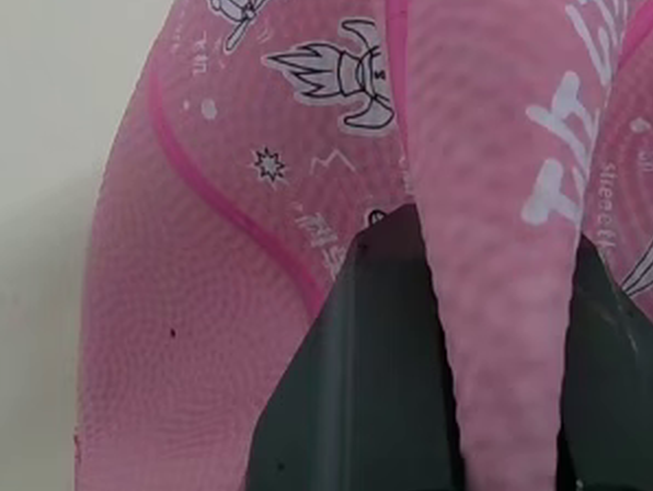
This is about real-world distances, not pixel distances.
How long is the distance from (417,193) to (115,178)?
0.078m

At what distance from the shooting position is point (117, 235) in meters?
0.135

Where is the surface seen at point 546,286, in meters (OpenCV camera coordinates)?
(0.016, 0.003, 0.062)

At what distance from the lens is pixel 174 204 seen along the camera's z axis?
12.9 centimetres

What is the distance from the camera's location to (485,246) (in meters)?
0.063

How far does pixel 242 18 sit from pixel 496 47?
0.062 meters

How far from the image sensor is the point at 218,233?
0.127m

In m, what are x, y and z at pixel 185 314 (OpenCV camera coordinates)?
(-0.020, 0.010, 0.130)

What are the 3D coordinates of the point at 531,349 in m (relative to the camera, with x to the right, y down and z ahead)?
(0.014, 0.007, 0.061)

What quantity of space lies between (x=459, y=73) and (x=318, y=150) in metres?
0.054

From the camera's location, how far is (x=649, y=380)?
60 millimetres

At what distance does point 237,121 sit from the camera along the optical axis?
122mm

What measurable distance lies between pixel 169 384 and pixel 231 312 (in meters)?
0.014

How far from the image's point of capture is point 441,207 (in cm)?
6.5

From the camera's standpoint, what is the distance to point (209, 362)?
127 mm

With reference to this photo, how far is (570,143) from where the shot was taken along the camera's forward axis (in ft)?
0.209
